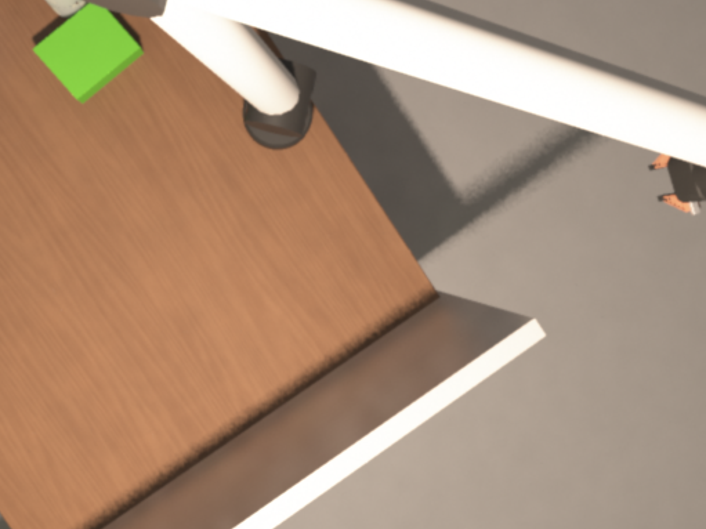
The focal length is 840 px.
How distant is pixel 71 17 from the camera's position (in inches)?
44.18

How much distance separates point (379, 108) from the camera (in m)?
1.792

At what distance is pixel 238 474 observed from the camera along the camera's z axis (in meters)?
0.972

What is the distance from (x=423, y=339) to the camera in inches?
40.40

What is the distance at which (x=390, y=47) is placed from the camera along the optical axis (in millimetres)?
595

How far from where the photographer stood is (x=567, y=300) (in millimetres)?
1853

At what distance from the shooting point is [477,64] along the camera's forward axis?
613mm

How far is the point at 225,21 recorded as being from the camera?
2.258ft
